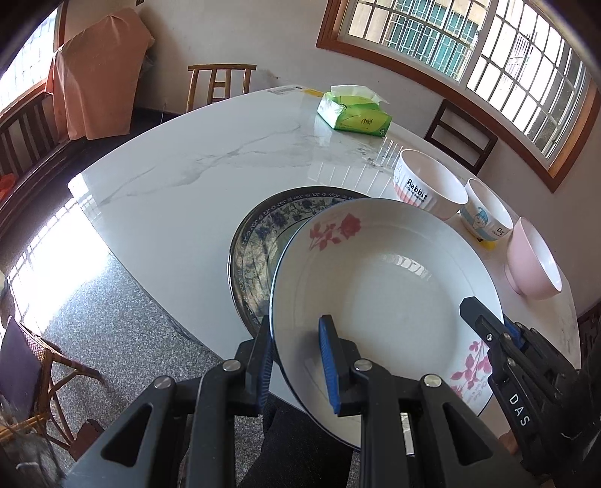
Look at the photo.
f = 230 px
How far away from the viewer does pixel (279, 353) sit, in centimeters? Around 10.1 centimeters.
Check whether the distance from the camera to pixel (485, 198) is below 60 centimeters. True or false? True.
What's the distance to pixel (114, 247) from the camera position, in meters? Around 0.176 meters.
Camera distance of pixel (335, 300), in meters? Around 0.137 meters.
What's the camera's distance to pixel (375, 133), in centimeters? Around 41.5 centimeters.
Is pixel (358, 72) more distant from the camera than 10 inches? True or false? True.
